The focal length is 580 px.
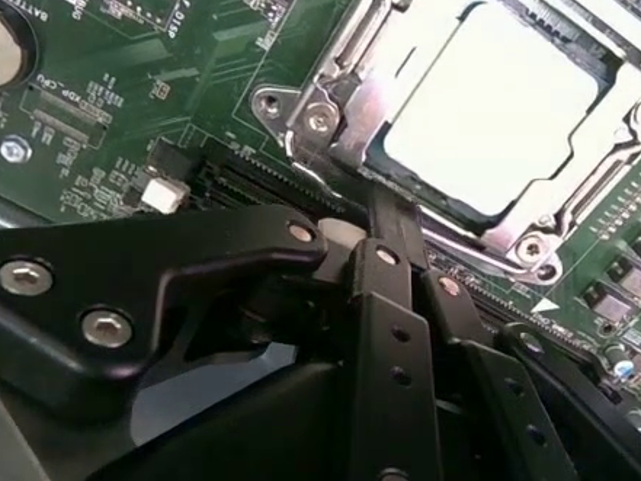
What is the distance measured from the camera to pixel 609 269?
17.2cm

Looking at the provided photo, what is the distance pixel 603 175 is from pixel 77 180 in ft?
0.479

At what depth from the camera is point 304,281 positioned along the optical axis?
0.110m

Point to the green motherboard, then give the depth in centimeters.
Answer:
(138, 47), 14.7 centimeters

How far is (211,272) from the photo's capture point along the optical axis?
0.093 meters

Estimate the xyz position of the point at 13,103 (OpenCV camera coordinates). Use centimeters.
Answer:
(-8.1, -3.6, 15.5)

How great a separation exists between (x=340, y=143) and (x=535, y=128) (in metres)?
0.050

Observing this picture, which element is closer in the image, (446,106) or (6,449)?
(6,449)

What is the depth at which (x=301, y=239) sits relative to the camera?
112 mm

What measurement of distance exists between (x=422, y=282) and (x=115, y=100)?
0.307 ft

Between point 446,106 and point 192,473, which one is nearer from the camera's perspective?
point 192,473

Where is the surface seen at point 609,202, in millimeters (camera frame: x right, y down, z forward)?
(83, -11, 162)

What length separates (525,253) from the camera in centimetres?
16.4

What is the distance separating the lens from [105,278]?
0.079 meters

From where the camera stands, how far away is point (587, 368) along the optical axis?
0.183m

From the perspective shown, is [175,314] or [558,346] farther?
[558,346]

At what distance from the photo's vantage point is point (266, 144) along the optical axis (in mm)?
158
